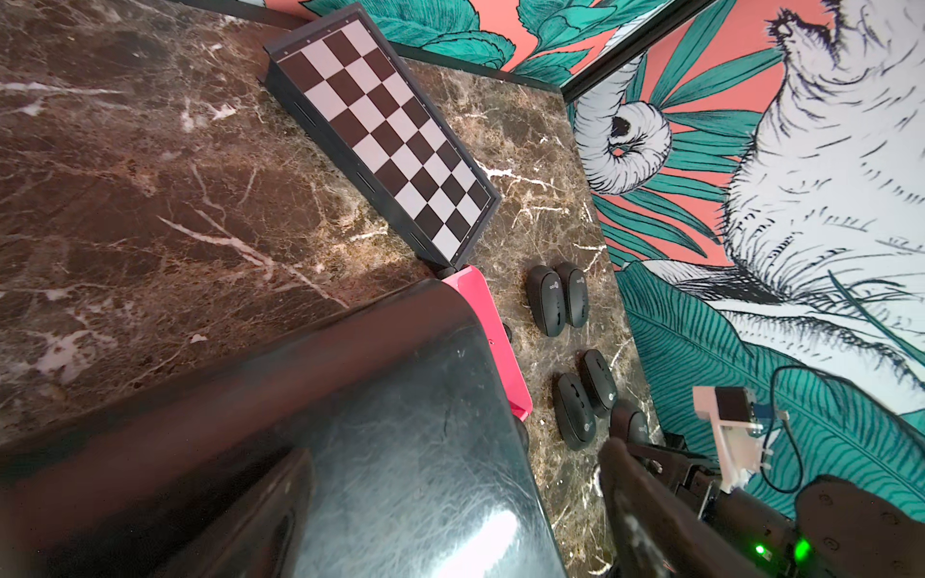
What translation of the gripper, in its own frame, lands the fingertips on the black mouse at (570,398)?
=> 15.5 centimeters right, 23.9 centimeters down, 25.7 centimeters forward
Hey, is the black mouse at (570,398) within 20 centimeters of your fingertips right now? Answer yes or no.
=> no
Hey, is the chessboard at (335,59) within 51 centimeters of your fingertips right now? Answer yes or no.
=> yes
